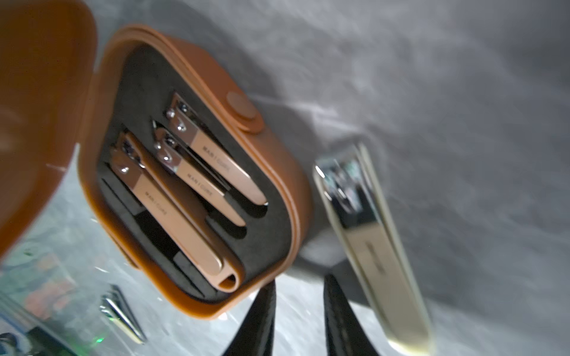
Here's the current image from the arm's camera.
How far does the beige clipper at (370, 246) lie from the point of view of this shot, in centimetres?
roughly 7.2 centimetres
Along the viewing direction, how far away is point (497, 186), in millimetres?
roughly 62 millimetres
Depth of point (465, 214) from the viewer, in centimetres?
roughly 6.7 centimetres
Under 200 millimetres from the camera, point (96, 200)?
yes
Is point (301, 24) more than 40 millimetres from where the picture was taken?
yes
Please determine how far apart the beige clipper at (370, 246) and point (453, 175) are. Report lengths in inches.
roughly 1.4 inches
